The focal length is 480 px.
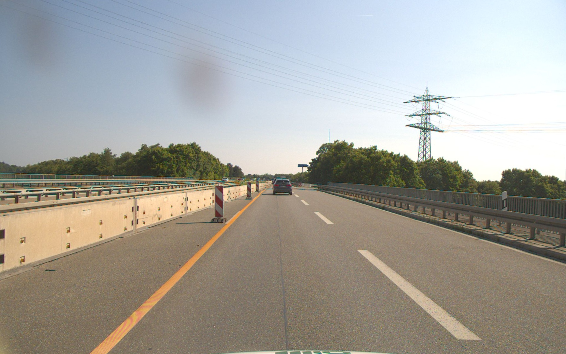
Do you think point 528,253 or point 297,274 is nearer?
point 297,274

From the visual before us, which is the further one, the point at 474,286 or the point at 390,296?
the point at 474,286

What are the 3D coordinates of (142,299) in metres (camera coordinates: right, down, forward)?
(-1.79, 1.47, 5.85)

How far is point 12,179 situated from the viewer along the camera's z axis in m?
39.5

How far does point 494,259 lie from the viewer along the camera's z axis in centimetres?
956

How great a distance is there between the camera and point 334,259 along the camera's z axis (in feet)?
29.8

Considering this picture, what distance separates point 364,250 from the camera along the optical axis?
10421 millimetres

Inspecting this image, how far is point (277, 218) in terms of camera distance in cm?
1793

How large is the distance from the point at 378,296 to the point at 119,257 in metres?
4.96

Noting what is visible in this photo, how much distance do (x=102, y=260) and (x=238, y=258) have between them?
243 centimetres

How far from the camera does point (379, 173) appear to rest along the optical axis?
62078 millimetres

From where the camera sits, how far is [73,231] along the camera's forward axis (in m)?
9.01

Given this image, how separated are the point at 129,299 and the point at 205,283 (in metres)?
1.19

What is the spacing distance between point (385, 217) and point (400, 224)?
301 centimetres

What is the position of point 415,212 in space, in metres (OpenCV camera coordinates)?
(6.01, 1.70, 22.34)

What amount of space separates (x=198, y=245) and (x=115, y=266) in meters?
2.71

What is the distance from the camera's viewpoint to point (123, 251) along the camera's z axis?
31.3 ft

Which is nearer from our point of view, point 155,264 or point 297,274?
point 297,274

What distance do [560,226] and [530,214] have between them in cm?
126

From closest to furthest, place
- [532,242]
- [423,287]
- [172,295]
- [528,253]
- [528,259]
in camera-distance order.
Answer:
[172,295]
[423,287]
[528,259]
[528,253]
[532,242]

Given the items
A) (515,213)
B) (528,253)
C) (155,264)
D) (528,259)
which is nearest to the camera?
(155,264)

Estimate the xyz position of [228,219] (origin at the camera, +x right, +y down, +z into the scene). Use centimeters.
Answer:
(-215, 156, 1731)

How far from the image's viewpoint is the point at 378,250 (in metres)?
10.4
